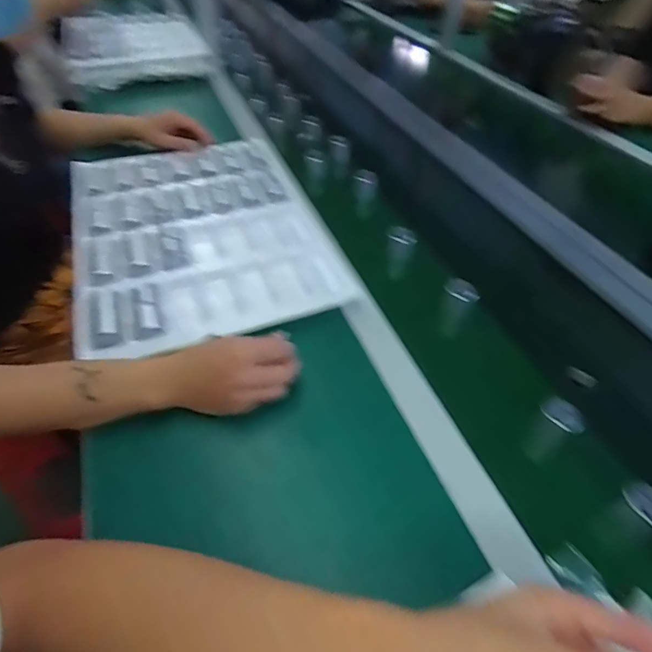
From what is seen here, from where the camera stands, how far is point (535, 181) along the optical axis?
1389 millimetres

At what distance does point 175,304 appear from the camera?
0.521 meters

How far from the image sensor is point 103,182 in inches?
27.03

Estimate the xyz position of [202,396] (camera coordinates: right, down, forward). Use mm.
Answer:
(-116, 65, 412)

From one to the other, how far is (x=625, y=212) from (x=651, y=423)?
1005 mm

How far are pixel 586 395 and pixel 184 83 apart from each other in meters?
1.069

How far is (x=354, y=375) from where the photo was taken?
0.485 m

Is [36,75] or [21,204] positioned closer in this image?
[21,204]

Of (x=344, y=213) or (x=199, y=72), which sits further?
(x=199, y=72)

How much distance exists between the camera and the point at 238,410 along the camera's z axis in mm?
424

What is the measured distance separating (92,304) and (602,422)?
25.23 inches

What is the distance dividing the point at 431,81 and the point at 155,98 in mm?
1067

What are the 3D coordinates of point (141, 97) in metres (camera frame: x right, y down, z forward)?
(-0.438, -0.542, 1.013)

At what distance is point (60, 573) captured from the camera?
0.890 feet

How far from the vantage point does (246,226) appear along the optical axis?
632mm

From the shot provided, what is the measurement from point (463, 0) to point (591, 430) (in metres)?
1.192

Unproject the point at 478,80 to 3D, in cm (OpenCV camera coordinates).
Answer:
(50.5, -81.7, 141.5)

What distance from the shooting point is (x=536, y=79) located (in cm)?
107.7

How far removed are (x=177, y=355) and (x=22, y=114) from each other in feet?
1.715

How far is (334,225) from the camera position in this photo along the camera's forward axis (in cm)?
74.7

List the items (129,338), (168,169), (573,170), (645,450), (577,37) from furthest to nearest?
(573,170) > (577,37) > (168,169) > (645,450) > (129,338)

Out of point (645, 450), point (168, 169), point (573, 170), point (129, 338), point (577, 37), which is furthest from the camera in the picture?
point (573, 170)

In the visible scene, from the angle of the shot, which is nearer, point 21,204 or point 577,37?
point 21,204
